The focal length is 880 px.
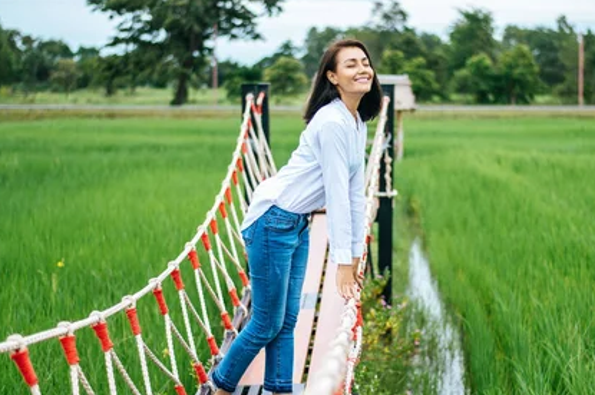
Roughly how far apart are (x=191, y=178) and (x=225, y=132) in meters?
7.82

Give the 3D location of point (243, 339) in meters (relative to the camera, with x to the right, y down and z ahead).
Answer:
(-0.16, 0.43, 2.66)

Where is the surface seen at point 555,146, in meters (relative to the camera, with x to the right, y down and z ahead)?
(4.26, -0.84, 14.44)

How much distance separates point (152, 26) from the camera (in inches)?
1109

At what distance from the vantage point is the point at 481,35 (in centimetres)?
3619

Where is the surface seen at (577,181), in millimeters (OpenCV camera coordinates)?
(2982, -177, 9309)

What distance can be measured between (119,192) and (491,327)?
440 centimetres

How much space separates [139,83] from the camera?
29.5 m

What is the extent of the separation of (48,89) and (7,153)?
979 inches

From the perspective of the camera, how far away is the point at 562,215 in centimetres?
688

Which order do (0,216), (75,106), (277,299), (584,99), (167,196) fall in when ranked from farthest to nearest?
1. (584,99)
2. (75,106)
3. (167,196)
4. (0,216)
5. (277,299)

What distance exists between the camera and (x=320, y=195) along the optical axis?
2555 millimetres

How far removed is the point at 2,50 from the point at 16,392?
26.9m

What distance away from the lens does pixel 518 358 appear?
3.72 meters

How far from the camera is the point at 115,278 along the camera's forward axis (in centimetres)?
487

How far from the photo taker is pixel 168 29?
27.4 m

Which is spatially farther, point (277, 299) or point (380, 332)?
point (380, 332)

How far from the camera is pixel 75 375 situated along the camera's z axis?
1.93 meters

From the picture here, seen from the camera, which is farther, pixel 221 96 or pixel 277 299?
pixel 221 96

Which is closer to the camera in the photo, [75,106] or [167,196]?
[167,196]

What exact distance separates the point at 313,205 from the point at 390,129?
269cm

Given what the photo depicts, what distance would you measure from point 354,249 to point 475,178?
7.85m

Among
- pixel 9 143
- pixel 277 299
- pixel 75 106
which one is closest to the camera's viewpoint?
pixel 277 299
